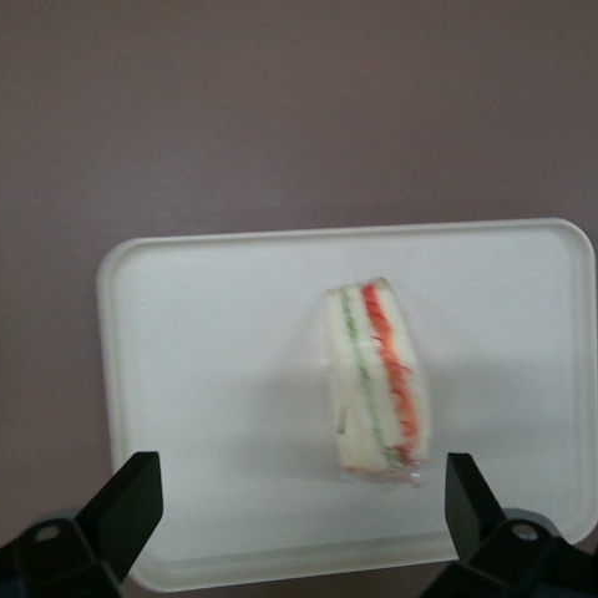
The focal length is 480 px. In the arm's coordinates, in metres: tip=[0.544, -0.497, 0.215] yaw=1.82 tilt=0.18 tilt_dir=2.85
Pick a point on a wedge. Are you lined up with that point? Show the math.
Wedge: at (376, 383)
Going straight down, the gripper lands at: (300, 371)
Offset right in the image ≈ 0.049 m
Offset up in the image ≈ -0.001 m
Image right, in the arm's axes = (cos(yaw), sin(yaw)) = (cos(1.82), sin(1.82)) = (-0.247, 0.969)
Image up, in the arm's axes = (-sin(yaw), cos(yaw)) = (-0.969, -0.247)
Move = offset right × image right + offset up × image up = 0.049 × (-0.247, 0.969) + (-0.001) × (-0.969, -0.247) = (-0.011, 0.048) m
New position = tip + move = (0.544, -0.497) + (-0.011, 0.048) = (0.533, -0.449) m
Distance to move = √((-0.011)² + 0.048²) = 0.049 m
Lined up (within 0.02 m)? 0.049 ≥ 0.02, so no
